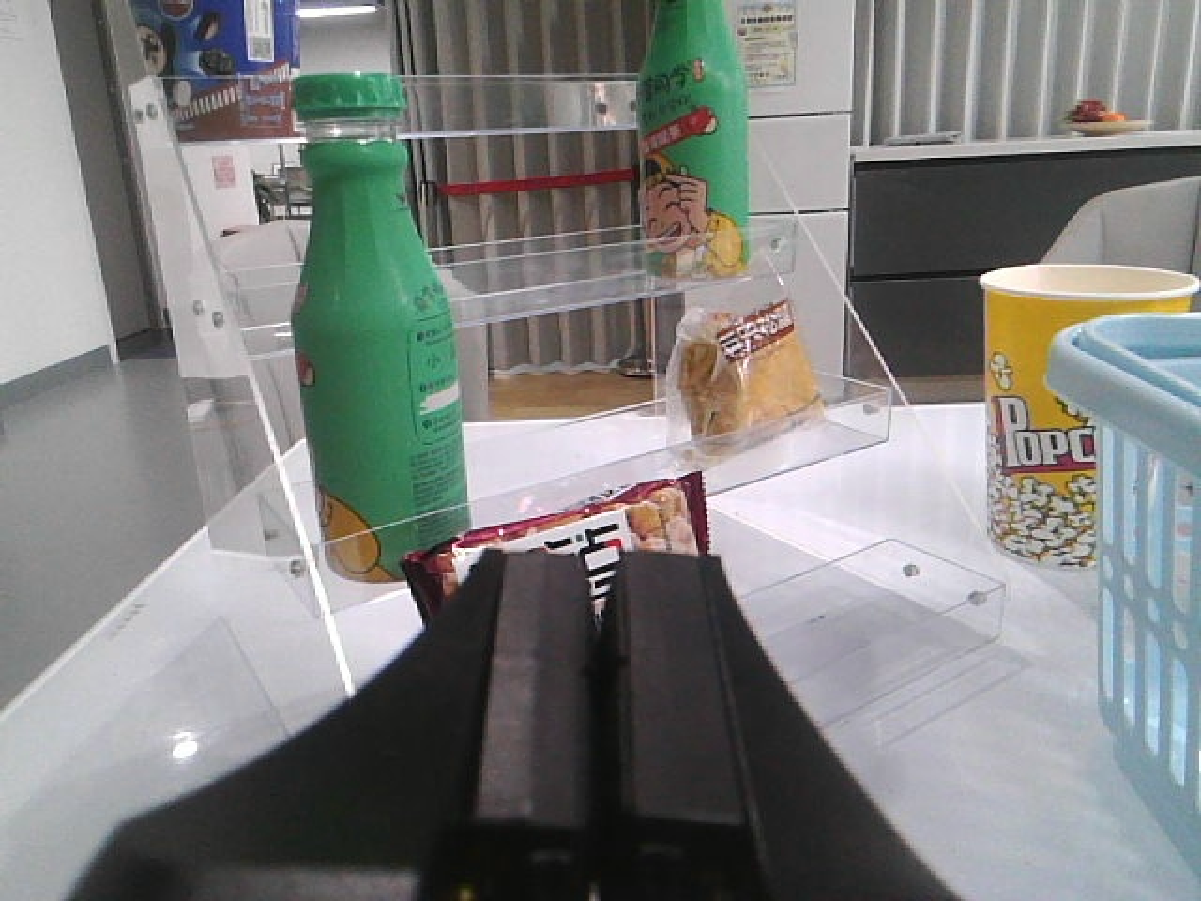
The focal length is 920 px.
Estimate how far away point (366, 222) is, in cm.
36.1
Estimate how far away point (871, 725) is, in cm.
44.7
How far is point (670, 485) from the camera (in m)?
0.41
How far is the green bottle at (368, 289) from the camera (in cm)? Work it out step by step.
Physical size ≈ 19.9 cm
Edge pixels: (347, 73), (398, 579)
Apparent size = √((398 − 347)² + (579 − 73)²) = 509 px
Distance = focal length × physical size / apparent size = 920 × 19.9 / 509 = 36.0 cm
